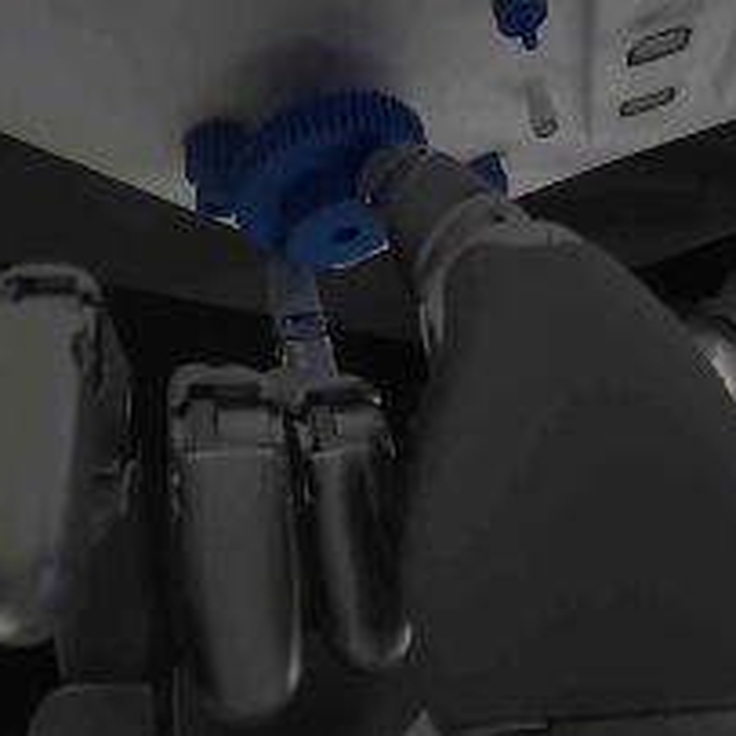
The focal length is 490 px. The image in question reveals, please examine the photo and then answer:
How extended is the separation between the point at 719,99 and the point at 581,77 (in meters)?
0.089

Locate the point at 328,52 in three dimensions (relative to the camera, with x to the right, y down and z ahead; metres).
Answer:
(-0.013, -0.072, 0.128)

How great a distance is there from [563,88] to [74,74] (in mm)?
168

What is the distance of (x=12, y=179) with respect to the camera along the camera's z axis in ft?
0.474

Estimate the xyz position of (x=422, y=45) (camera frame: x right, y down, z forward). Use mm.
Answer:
(15, -78, 133)

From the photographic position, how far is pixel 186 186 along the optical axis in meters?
0.178

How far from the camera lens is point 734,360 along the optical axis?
277 mm

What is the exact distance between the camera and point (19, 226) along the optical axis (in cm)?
17.6

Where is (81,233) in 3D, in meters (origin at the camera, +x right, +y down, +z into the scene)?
(-0.130, -0.046, 0.196)

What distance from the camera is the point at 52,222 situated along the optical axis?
0.594 ft

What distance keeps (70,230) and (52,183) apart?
40 mm

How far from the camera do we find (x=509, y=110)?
176mm

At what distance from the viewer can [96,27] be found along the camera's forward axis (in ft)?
0.318

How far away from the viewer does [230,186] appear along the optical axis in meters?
0.141

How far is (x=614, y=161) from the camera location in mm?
247

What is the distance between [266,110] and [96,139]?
5.7 centimetres
